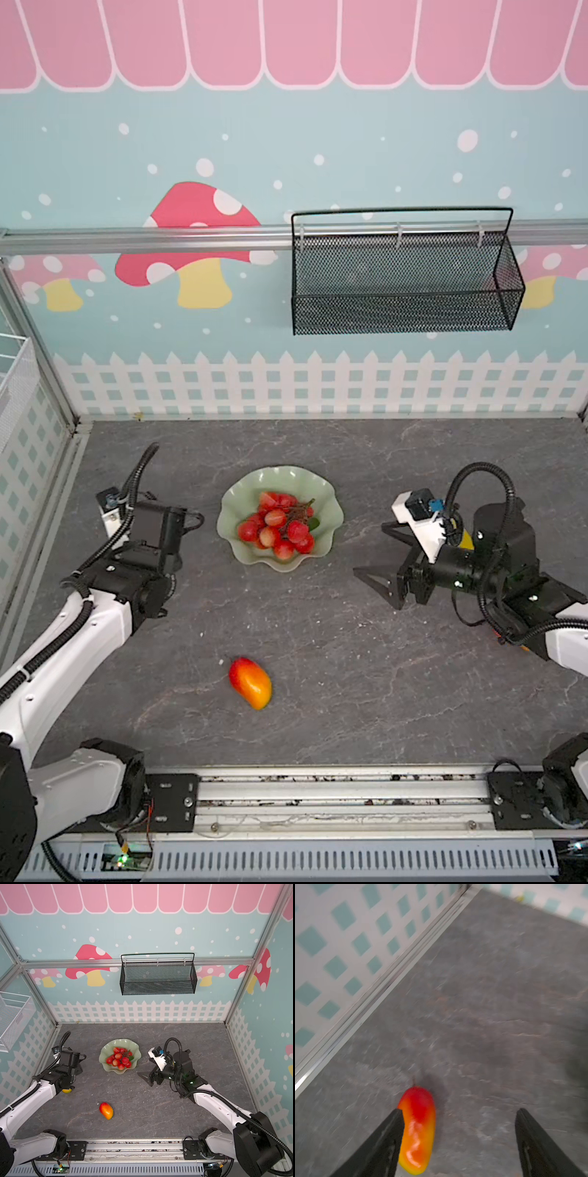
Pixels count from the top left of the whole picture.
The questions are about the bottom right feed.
how far the red-and-yellow mango-shaped fruit seen at <417, 1127> from gripper fingers
Answer in cm. Round it. -> ~11 cm
